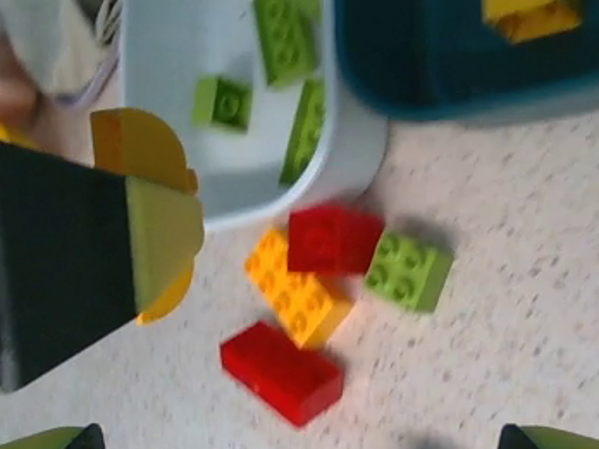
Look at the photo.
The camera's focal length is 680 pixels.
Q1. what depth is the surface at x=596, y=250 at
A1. About 0.283 metres.

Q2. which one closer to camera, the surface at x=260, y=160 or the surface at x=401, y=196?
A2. The surface at x=401, y=196 sits closer.

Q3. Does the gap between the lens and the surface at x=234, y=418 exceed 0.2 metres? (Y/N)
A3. Y.

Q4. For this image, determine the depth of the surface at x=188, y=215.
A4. The depth is 0.197 metres.

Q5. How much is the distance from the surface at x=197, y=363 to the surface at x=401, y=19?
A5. ~0.244 metres

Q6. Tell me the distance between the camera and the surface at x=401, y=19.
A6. Around 0.338 metres.

